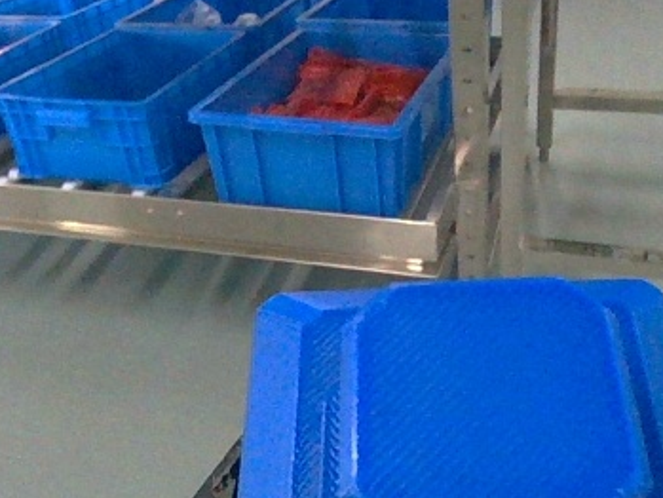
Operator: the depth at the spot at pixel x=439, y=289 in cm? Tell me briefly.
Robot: About 7.6 cm.
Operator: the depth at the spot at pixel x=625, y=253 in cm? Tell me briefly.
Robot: About 132.9 cm.
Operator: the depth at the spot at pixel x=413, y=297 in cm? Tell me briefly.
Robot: About 7.6 cm.
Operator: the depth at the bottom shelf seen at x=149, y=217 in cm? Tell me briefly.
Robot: About 136.2 cm.
